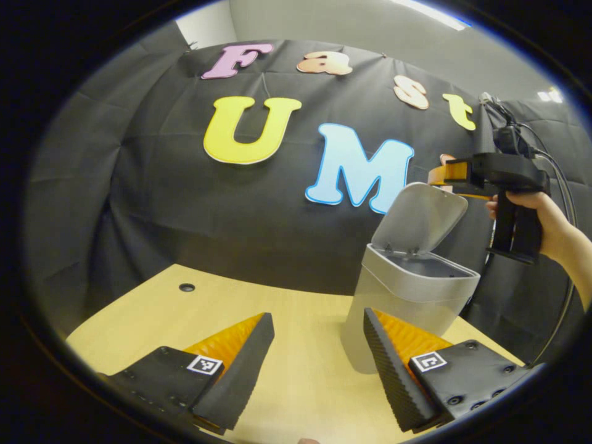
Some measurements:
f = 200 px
From where the picture was taken, the grey desktop bin near (408, 296) is about 25 centimetres away.
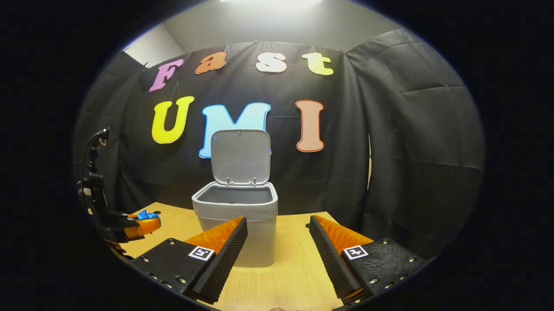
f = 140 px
From where the picture was taken, the point at (175, 154) is about 59 centimetres away.
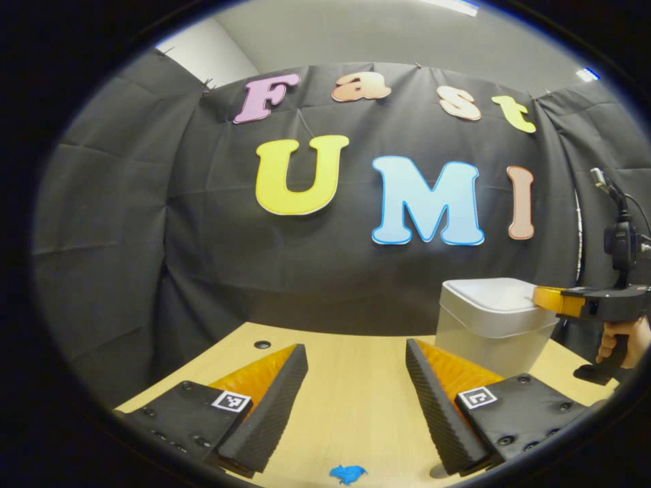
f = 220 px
From where the picture was taken, the point at (226, 325) is about 83 centimetres away.
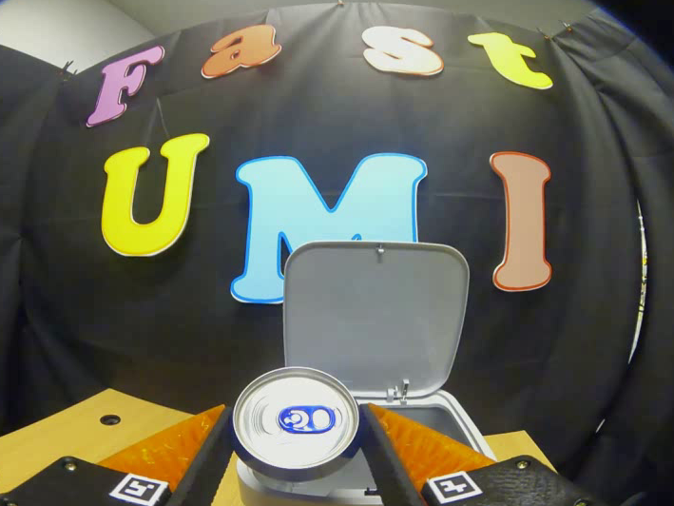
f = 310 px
From where the picture was taken, the can near (297, 421) is about 11 centimetres away.
